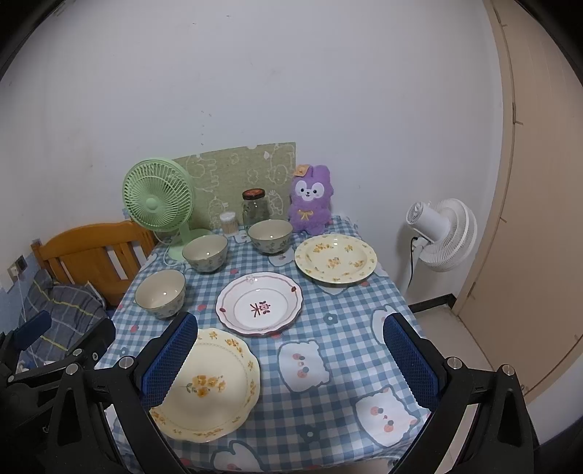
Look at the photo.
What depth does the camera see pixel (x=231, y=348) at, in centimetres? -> 35
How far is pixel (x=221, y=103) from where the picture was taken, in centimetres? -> 56
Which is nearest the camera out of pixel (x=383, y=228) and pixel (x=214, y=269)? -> pixel (x=214, y=269)
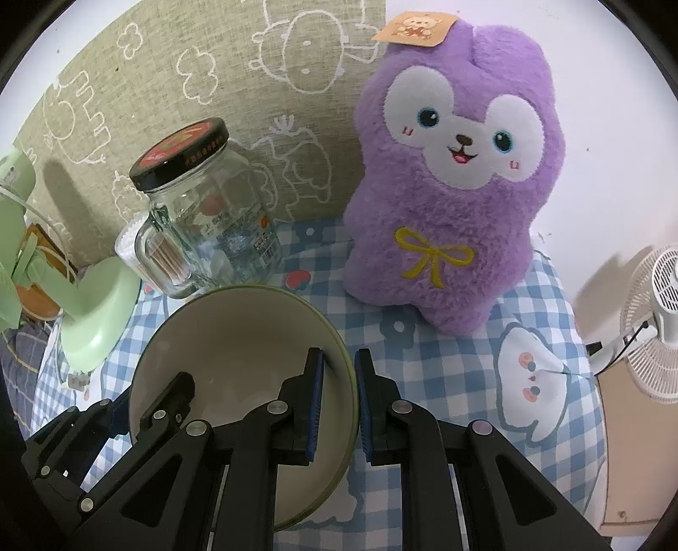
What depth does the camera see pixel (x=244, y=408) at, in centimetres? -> 14
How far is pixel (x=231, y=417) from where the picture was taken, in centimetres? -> 14
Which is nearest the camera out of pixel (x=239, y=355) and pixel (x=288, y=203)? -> pixel (x=239, y=355)
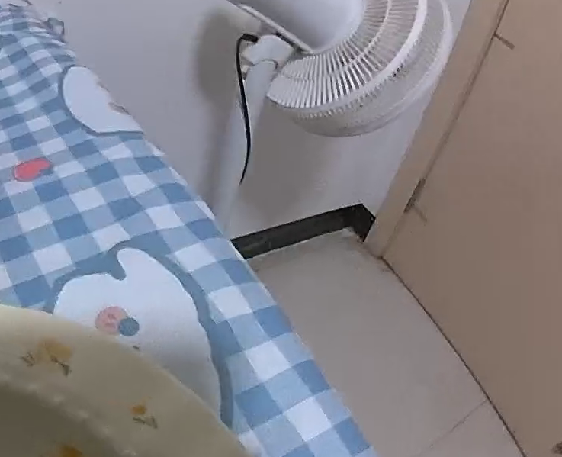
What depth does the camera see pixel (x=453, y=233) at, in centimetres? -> 112
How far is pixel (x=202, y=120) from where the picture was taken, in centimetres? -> 79
